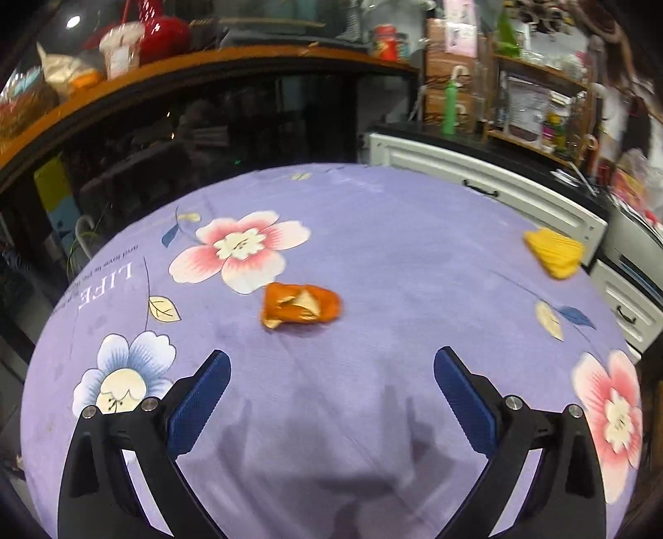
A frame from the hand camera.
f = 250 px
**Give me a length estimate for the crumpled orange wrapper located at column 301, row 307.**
59 millimeters

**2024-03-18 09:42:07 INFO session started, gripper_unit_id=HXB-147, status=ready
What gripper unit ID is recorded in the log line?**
The gripper unit ID is HXB-147.

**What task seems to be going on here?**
Picking up items from a table

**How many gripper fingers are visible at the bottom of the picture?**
Two fingers

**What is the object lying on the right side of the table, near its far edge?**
It is a yellow, crumpled-looking item that resembles a folded cloth or sponge.

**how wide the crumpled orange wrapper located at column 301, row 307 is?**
30 millimeters

